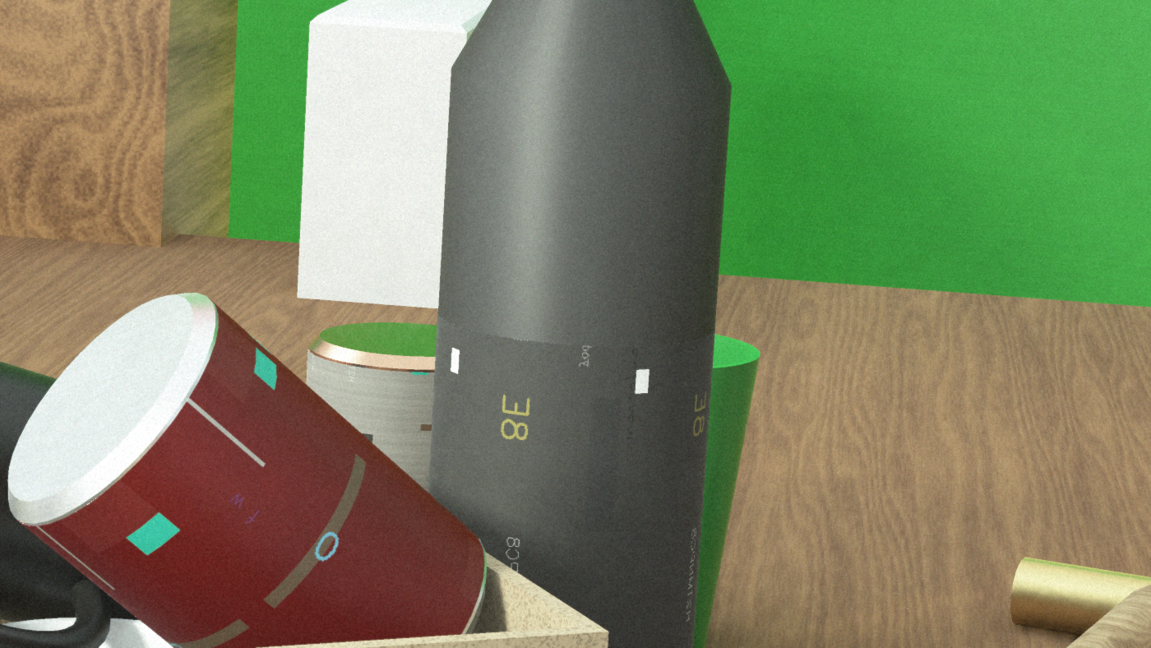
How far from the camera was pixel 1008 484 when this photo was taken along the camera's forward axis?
156.5 cm

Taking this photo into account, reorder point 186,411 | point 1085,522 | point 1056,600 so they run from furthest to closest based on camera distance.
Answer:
point 1085,522
point 1056,600
point 186,411

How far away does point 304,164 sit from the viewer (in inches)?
75.63

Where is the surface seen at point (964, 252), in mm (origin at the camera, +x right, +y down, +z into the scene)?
(376, -69, 3218)

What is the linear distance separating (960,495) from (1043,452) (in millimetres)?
117

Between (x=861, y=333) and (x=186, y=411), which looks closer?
(x=186, y=411)

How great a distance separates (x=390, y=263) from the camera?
75.85 inches

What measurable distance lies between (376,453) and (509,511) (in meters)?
0.166

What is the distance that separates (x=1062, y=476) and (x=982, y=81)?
64.34 inches

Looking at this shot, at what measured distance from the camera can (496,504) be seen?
3.375 feet

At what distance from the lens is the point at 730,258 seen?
10.831ft

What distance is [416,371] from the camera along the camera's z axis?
47.68 inches

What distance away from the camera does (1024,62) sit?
10.401 feet

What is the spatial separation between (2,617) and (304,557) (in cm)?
16.2

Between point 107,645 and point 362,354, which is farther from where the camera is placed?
point 362,354

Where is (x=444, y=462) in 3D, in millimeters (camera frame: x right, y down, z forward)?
(-41, 43, 1044)

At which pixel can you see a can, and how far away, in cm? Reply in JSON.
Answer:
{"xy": [233, 495], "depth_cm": 82.6}

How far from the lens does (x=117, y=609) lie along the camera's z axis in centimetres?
95.7
